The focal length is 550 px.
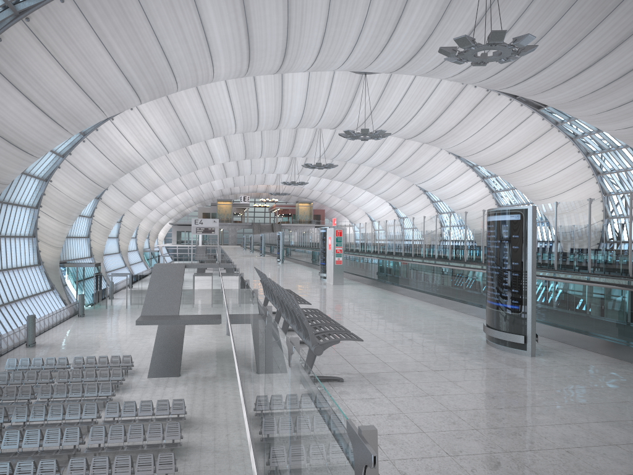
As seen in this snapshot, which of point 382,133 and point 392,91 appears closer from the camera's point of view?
point 382,133

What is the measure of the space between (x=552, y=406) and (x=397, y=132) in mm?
48111

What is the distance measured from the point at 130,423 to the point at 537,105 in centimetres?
3995

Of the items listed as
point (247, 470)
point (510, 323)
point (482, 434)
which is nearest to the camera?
point (482, 434)

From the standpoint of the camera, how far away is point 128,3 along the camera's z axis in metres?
23.1

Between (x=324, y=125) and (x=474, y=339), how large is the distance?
44.3 meters

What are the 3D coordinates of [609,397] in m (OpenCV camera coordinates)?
(2.71, 1.48, 5.07)

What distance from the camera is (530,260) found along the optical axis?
683 centimetres

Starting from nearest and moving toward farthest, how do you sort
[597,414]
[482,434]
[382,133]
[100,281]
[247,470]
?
[482,434]
[597,414]
[247,470]
[382,133]
[100,281]

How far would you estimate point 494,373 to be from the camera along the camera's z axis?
593 centimetres

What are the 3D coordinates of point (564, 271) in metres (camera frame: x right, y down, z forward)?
(4.47, 0.62, 9.90)

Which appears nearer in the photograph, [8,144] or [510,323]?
[510,323]

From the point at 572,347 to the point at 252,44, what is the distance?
79.4ft

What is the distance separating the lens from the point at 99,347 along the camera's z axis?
31.9 m

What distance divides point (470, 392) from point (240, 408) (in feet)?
55.5

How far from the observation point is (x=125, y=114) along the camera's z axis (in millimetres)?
40447

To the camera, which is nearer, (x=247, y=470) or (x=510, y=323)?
(x=510, y=323)

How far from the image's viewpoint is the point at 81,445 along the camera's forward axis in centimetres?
1696

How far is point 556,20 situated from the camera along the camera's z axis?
2789 centimetres

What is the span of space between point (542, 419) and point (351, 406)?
5.09ft

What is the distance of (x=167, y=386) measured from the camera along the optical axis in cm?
2368

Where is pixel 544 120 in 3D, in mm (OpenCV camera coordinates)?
(19177, -9783, 46026)

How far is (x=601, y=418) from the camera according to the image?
4461mm
